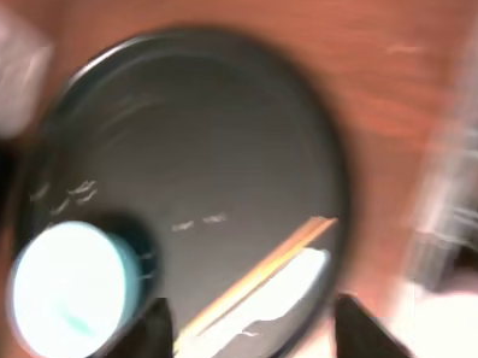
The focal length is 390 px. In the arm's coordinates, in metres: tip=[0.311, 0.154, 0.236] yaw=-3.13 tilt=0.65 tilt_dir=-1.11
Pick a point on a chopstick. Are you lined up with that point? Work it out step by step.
Chopstick: pixel (316, 224)
Spot straight below the gripper: (351, 269)
Gap right in the picture ≈ -0.029 m
Gap up in the picture ≈ 0.037 m
Picture right, in the arm's axes = (cos(yaw), sin(yaw)) = (cos(-3.13), sin(-3.13)) = (-1.000, -0.012)
Picture up, in the arm's axes = (-sin(yaw), cos(yaw)) = (0.012, -1.000)
Move = gap right * picture right + gap up * picture up = -0.029 * (-1.000, -0.012) + 0.037 * (0.012, -1.000) = (0.029, -0.037) m
Goal = tip + move = (0.311, 0.154) + (0.029, -0.037) = (0.340, 0.117) m
Distance to move = sqrt(0.029^2 + (-0.037)^2) = 0.047 m
Lined up (within 0.02 m)? 0.047 >= 0.02, so no
